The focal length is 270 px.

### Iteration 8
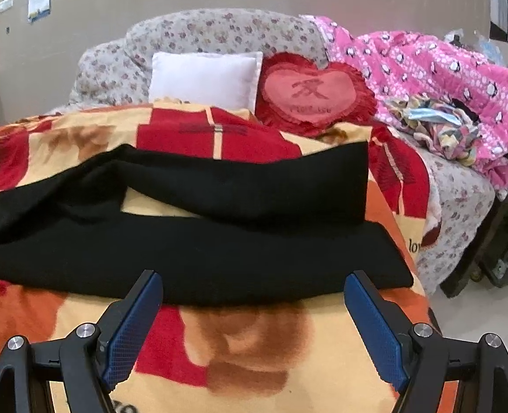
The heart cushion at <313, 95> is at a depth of 83.4 centimeters.
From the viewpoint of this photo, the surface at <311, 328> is 19.1 centimeters away.
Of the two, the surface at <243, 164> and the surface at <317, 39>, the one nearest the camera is the surface at <243, 164>.
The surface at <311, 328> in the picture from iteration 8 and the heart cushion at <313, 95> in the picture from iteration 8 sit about 80.7 centimeters from each other.
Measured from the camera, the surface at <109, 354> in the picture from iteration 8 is 6.2 centimeters away.

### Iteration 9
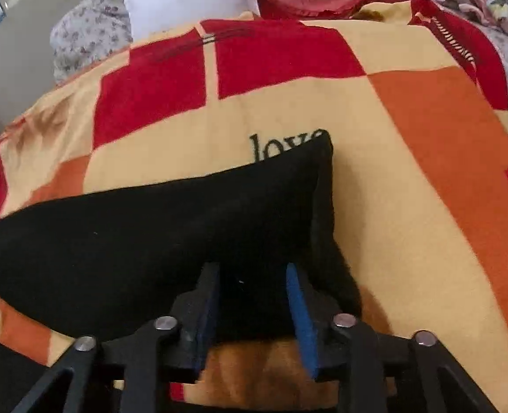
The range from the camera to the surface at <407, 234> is 12.0 centimeters.
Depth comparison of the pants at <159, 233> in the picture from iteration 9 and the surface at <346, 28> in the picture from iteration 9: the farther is the surface at <346, 28> in the picture from iteration 9.
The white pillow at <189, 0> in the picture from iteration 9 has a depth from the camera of 57.4 centimeters.

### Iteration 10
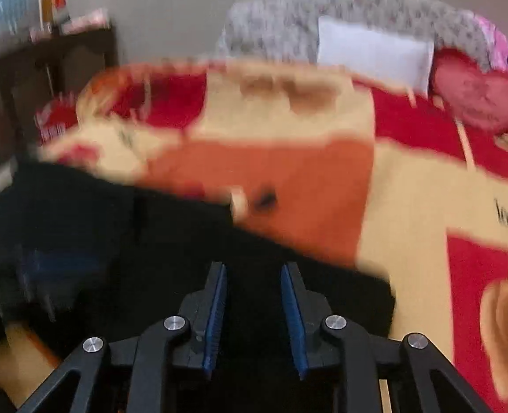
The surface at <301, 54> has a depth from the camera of 83.3 centimeters.
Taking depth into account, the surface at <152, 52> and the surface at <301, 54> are 102.4 centimeters apart.
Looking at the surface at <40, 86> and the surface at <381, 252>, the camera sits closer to the surface at <381, 252>.
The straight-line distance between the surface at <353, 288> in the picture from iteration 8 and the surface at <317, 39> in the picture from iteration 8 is 110.5 centimeters.
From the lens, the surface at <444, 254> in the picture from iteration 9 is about 10.7 centimeters away.
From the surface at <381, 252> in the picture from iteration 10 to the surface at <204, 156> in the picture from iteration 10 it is 21.2 centimeters.
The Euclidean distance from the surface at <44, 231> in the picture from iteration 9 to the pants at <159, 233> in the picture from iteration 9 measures 12.0 centimeters.
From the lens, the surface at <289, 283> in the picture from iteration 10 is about 10.2 centimeters away.
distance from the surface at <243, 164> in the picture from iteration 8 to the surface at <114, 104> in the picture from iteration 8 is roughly 84.9 centimeters
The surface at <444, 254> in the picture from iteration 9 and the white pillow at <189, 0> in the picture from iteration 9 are 79.9 centimeters apart.
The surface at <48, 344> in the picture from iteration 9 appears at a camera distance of 13.1 centimeters.
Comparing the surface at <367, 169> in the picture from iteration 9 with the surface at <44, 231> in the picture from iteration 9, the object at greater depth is the surface at <44, 231> in the picture from iteration 9.
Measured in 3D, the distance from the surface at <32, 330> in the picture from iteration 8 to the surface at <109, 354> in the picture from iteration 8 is 18.2 centimeters.
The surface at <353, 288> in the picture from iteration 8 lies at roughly 10.7 centimeters from the camera.
